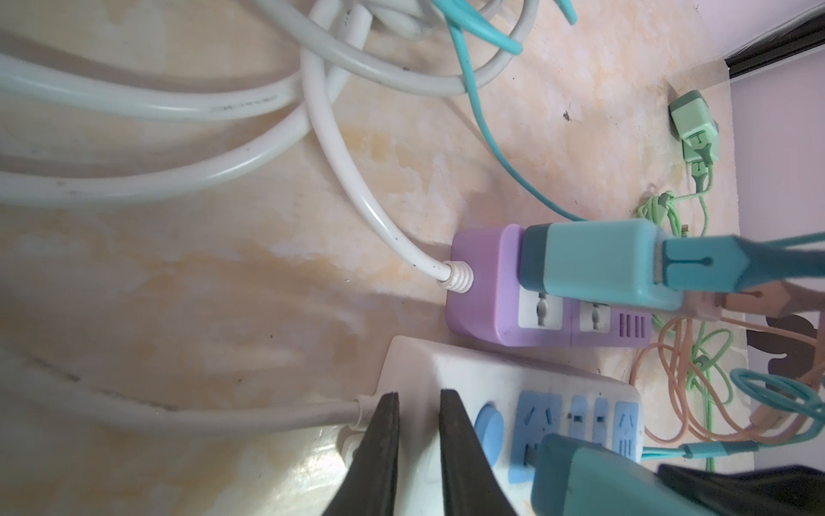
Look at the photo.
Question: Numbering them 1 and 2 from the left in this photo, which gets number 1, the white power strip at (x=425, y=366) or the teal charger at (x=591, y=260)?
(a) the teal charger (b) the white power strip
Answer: (b) the white power strip

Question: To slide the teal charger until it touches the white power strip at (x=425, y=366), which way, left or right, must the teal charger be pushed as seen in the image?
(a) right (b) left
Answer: (b) left

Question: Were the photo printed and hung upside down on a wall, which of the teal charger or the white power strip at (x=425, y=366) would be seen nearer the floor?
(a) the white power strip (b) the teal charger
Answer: (b) the teal charger

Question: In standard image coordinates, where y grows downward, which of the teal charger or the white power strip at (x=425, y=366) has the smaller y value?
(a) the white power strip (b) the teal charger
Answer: (b) the teal charger

